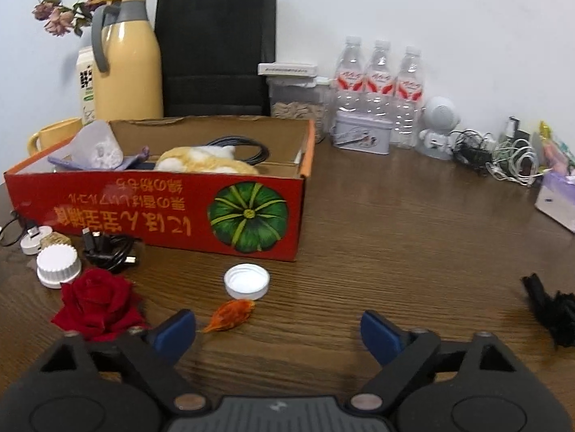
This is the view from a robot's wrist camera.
Work out how far the plush toy located at (197, 159) is from the red fabric flower located at (100, 301). Report lengths in centimeters. Round it. 14cm
How long would the orange candy located at (233, 313) be if I held it up to a ruler in centimeters? Round it. 3cm
